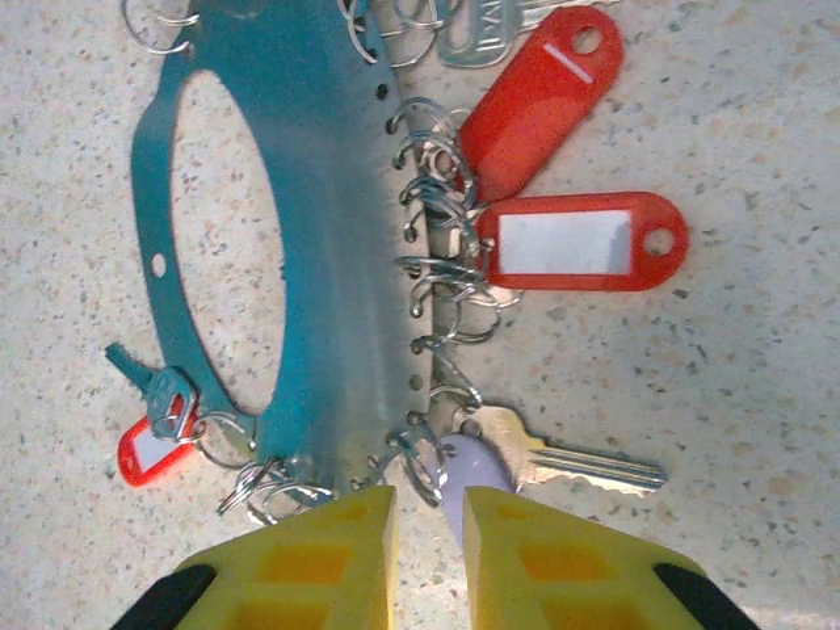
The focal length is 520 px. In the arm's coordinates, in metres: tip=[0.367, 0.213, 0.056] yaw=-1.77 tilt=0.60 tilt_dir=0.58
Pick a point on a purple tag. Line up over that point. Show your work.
Purple tag: at (471, 470)
Spot straight below the gripper: (503, 446)
Error right in the picture ≈ -0.009 m
Error up in the picture ≈ -0.007 m
Picture right, in the arm's axes = (cos(yaw), sin(yaw)) = (cos(-1.77), sin(-1.77)) = (-0.198, -0.980)
Picture up, in the arm's axes = (-sin(yaw), cos(yaw)) = (0.980, -0.198)
Move = error right * picture right + error up * picture up = -0.009 * (-0.198, -0.980) + (-0.007) * (0.980, -0.198) = (-0.005, 0.010) m
New position = tip + move = (0.367, 0.213) + (-0.005, 0.010) = (0.362, 0.223) m
Length of the move = sqrt((-0.005)^2 + 0.010^2) = 0.011 m
Lined up before the move (within 0.02 m)? 0.011 < 0.02, so yes
